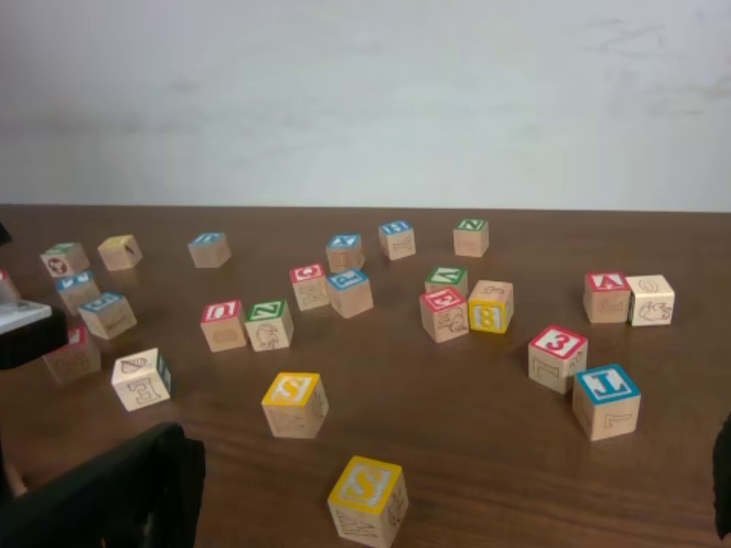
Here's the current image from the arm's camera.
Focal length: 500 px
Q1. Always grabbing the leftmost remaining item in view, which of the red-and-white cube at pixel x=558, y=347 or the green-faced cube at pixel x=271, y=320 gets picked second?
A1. the red-and-white cube

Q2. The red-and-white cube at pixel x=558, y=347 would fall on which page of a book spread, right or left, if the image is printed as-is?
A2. right

